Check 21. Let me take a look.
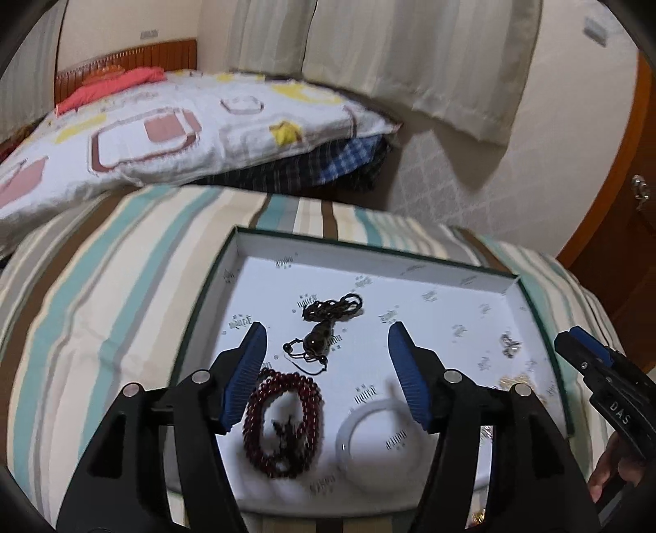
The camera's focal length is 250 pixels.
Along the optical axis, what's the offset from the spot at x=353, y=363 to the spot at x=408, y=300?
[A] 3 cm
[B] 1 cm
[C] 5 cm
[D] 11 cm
C
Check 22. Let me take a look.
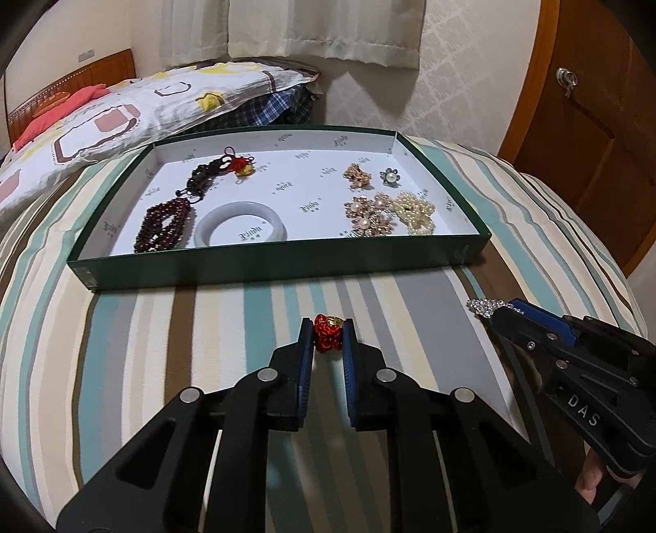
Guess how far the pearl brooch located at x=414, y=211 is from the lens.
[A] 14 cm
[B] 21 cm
B
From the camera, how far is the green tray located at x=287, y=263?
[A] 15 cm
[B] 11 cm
A
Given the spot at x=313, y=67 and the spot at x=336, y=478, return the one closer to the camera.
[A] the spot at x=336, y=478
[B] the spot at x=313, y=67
A
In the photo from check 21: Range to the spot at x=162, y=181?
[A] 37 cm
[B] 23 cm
A
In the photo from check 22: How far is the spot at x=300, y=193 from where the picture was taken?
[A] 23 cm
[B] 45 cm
A
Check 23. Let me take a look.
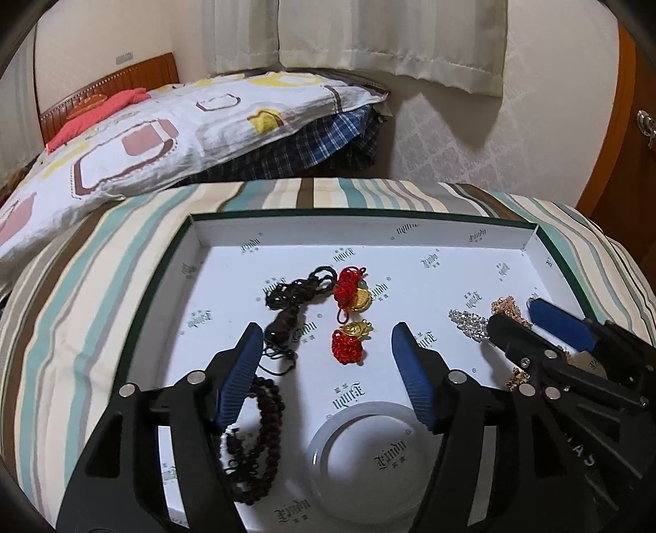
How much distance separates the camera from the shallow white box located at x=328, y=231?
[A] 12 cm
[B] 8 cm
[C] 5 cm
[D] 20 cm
D
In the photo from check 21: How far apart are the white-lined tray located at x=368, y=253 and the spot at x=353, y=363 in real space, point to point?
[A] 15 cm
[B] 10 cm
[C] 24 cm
B
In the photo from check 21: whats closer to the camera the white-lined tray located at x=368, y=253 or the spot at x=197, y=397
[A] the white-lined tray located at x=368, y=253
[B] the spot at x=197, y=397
B
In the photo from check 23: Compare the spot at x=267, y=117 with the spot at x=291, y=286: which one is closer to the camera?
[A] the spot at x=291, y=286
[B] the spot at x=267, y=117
A
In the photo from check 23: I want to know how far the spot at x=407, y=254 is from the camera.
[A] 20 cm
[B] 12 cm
A
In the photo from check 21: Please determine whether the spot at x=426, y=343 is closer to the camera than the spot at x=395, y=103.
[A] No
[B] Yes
B
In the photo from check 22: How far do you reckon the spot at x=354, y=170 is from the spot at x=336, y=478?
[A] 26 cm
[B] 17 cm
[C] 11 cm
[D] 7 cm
A
